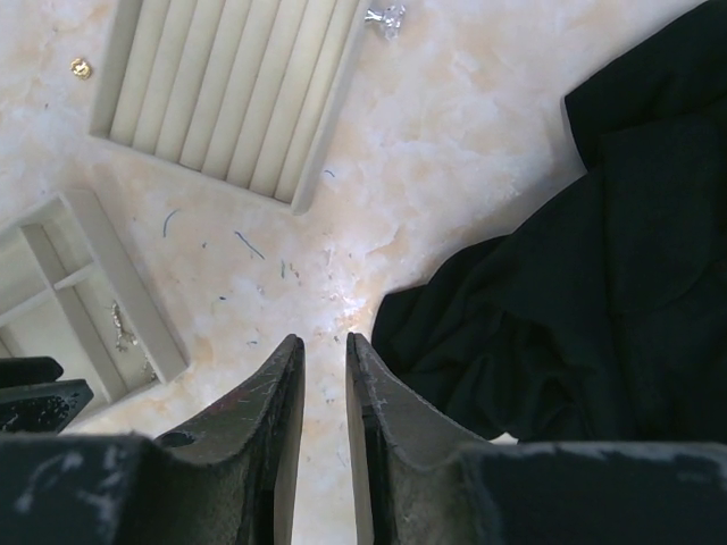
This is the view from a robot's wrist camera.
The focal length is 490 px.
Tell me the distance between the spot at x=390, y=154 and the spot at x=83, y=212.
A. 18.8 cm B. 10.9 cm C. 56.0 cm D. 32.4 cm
A. 18.8 cm

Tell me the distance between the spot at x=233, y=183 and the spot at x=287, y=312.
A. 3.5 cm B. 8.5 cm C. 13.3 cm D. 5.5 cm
B. 8.5 cm

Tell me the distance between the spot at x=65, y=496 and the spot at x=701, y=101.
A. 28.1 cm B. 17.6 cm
A. 28.1 cm

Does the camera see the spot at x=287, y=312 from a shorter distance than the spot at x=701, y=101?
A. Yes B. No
B. No

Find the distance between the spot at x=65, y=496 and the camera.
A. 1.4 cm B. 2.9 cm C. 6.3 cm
B. 2.9 cm

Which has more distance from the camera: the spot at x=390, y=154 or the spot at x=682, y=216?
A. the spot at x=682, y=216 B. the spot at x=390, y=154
B. the spot at x=390, y=154

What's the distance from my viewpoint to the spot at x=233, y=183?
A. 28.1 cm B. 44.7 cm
A. 28.1 cm

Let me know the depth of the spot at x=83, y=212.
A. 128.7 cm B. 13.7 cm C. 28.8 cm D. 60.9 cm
C. 28.8 cm

